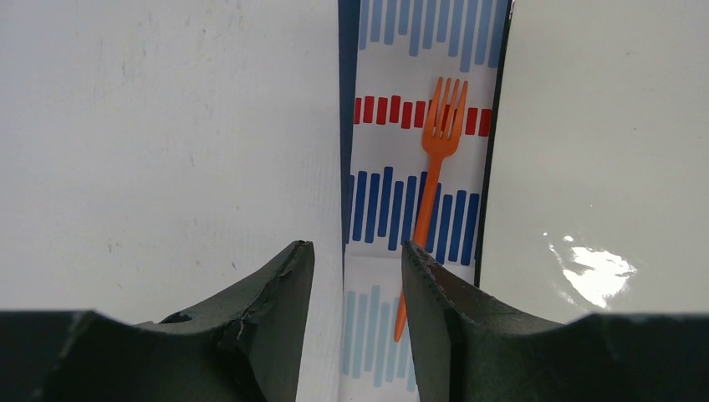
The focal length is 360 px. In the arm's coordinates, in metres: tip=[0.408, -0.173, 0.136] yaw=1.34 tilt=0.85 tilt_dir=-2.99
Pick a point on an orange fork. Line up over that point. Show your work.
Orange fork: at (441, 137)
Spot straight below the gripper: (416, 218)
Gap right in the image ≈ 0.015 m
Gap up in the image ≈ 0.052 m
Image right, in the arm's axes = (cos(yaw), sin(yaw)) = (cos(1.34), sin(1.34)) = (0.229, 0.973)
Image up, in the arm's axes = (-sin(yaw), cos(yaw)) = (-0.973, 0.229)
Move = gap right · image right + gap up · image up = 0.015 · (0.229, 0.973) + 0.052 · (-0.973, 0.229) = (-0.047, 0.027) m
Target = tip + move = (0.408, -0.173) + (-0.047, 0.027) = (0.361, -0.146) m
Distance to move = √((-0.047)² + 0.027²) = 0.054 m
Lined up to begin with (within 0.02 m)? 0.054 ≥ 0.02, so no
